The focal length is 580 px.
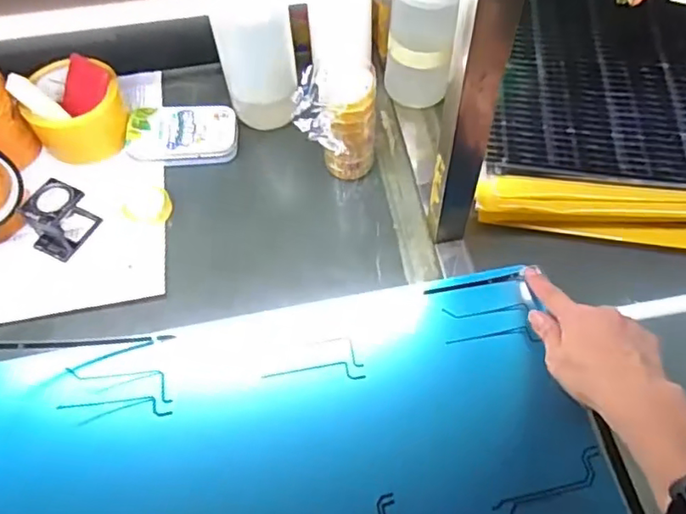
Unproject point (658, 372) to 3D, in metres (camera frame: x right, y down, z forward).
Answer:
(0.222, 0.082, 0.399)

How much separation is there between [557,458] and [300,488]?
0.651 ft

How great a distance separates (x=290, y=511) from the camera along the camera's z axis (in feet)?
1.445

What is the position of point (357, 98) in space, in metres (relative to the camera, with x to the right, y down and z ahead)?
(0.014, -0.141, 0.517)

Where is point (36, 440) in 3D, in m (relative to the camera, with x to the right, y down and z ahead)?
(-0.248, 0.149, 0.484)

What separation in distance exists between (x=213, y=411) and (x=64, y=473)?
0.398 feet

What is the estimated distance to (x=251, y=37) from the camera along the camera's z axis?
21.99 inches

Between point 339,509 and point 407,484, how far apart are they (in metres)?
0.055

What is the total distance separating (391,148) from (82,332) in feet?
1.156

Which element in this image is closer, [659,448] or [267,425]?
[659,448]

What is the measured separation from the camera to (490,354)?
0.491 m

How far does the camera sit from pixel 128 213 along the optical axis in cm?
58.6

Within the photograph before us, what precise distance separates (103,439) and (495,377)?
32.4 cm

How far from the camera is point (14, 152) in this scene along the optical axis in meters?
0.614

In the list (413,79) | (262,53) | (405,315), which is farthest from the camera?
(413,79)

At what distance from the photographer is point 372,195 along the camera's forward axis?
0.595 meters

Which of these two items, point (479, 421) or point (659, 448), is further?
point (479, 421)

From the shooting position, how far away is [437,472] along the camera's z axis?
17.64 inches

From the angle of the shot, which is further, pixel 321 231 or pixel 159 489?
pixel 321 231

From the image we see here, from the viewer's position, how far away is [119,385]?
500 millimetres

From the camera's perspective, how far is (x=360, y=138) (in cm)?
55.9

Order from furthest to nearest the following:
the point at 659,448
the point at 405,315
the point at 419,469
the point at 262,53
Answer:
the point at 262,53, the point at 405,315, the point at 419,469, the point at 659,448

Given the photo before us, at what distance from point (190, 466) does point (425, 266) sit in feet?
0.875
